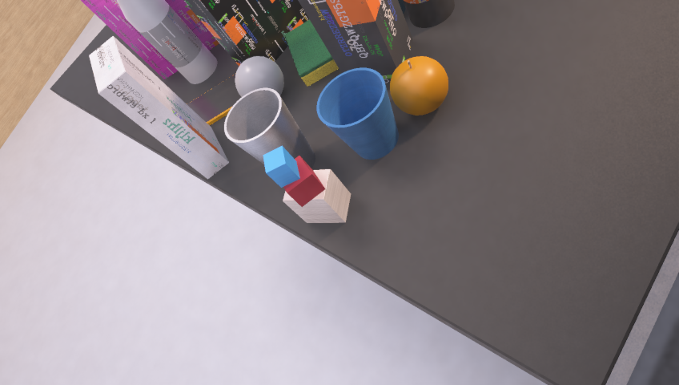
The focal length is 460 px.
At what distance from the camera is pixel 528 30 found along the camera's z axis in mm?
523

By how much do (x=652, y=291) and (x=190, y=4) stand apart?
48.83 inches

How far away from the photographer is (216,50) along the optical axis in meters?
0.781

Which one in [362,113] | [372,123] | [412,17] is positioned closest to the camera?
[372,123]

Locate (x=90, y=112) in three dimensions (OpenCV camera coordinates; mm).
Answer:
(-469, -150, 863)

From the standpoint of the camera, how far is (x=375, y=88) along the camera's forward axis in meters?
0.502

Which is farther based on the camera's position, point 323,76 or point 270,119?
point 323,76

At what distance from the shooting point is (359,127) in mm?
462

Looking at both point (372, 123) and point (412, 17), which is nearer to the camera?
point (372, 123)

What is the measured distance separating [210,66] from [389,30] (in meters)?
0.348

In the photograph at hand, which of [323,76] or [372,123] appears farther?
[323,76]

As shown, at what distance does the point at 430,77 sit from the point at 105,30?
847mm

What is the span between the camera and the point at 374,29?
0.500 meters

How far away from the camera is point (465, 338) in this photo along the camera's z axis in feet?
4.233

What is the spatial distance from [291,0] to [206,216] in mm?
1439

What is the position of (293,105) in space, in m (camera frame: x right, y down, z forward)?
(-0.063, -0.120, 0.630)

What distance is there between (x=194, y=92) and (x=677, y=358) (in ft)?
2.336

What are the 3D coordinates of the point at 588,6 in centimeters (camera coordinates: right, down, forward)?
(27.5, -20.6, 50.5)

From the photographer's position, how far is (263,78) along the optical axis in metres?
0.600

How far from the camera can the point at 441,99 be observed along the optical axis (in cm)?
49.6

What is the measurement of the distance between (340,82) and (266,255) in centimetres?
130.5

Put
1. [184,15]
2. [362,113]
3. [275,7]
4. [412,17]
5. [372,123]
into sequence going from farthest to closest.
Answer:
[184,15] > [275,7] > [412,17] > [362,113] > [372,123]

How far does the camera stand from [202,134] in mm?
603
